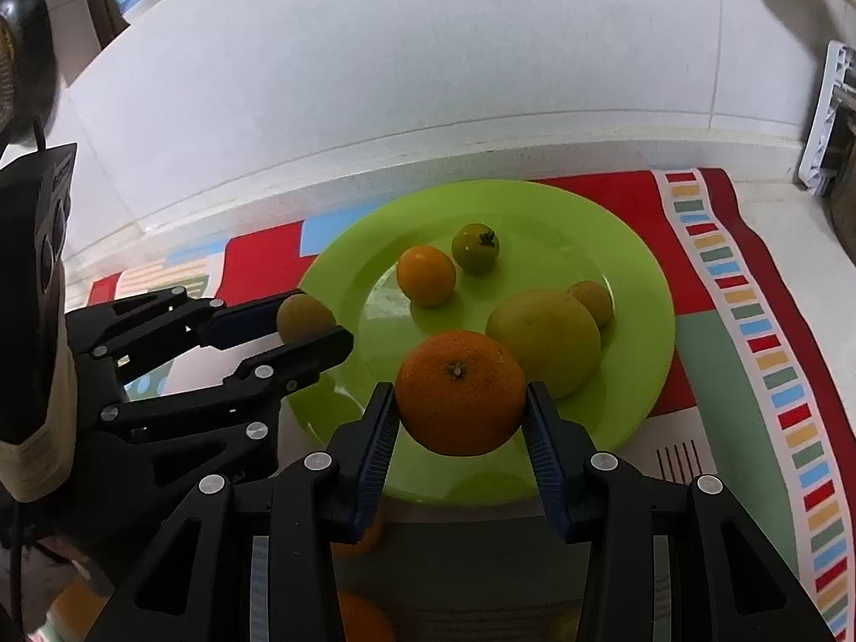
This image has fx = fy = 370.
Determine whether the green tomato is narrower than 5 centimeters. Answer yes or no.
yes
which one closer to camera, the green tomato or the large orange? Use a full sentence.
Between the green tomato and the large orange, the one closer to the camera is the large orange.
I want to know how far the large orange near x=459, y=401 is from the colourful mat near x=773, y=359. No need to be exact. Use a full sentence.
From the large orange to the colourful mat it is 19 centimeters.
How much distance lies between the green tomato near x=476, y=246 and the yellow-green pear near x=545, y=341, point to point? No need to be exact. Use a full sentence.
The estimated distance from the yellow-green pear to the green tomato is 9 centimeters.
